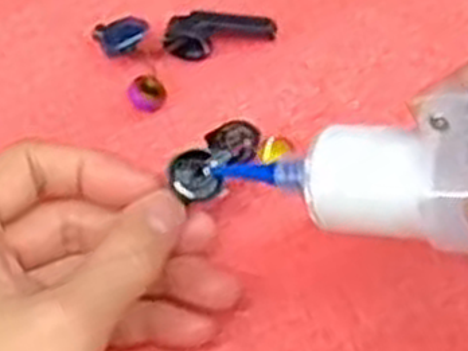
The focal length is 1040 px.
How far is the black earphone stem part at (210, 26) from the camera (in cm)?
33.1
